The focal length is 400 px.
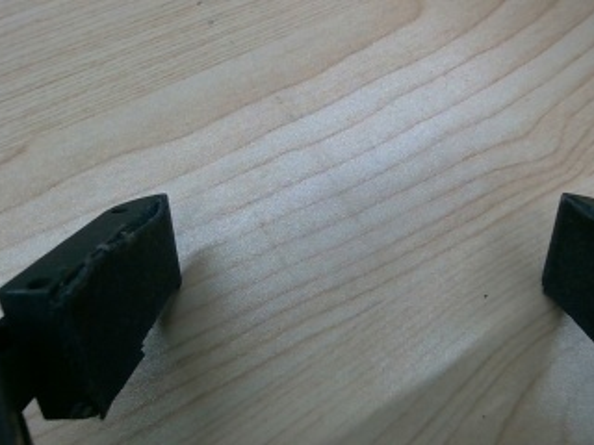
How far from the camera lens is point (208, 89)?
121 mm

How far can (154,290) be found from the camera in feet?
0.266

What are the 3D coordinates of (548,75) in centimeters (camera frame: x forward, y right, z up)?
(11.6, 7.7, 4.5)

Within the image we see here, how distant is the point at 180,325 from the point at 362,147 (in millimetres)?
65

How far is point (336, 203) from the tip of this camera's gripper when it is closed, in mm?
14

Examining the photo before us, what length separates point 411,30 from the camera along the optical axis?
126mm

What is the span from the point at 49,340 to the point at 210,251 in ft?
0.147

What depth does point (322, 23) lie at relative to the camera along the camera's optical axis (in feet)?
0.425

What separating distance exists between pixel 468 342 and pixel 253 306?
50 millimetres

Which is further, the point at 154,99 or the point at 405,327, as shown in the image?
the point at 154,99

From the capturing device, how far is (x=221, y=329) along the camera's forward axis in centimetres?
9.4

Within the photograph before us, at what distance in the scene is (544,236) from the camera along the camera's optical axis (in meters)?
0.096

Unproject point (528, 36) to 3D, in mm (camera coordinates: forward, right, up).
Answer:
(122, 74, 60)

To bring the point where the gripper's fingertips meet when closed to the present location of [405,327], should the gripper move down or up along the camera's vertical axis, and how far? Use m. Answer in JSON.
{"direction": "down", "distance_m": 0.022}

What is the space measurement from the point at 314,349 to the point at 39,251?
72mm

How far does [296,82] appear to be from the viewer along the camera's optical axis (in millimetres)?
120

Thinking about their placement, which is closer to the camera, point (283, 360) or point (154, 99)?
point (283, 360)

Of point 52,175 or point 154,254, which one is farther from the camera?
point 52,175

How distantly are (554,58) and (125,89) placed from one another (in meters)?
0.131

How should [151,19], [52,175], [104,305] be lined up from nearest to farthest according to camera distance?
[104,305], [52,175], [151,19]

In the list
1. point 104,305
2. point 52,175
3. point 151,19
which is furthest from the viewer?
point 151,19

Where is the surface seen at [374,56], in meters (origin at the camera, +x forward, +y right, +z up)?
(0.123, 0.024, 0.051)

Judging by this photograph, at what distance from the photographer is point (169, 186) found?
109 mm

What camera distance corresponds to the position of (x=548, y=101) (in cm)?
11.2

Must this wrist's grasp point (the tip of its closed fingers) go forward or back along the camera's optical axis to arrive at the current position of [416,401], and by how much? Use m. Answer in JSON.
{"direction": "back", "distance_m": 0.026}

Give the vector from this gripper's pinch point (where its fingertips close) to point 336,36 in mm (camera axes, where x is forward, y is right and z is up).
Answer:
(16, -8, 61)
